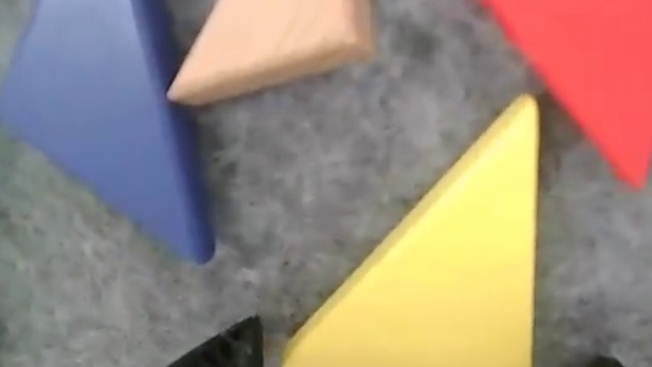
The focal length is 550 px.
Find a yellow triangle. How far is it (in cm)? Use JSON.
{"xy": [448, 311], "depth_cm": 10.7}
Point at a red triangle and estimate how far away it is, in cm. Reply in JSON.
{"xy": [584, 42], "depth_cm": 8.6}
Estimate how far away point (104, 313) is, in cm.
12.6
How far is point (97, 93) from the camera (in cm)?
9.7
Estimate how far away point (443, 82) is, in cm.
9.8
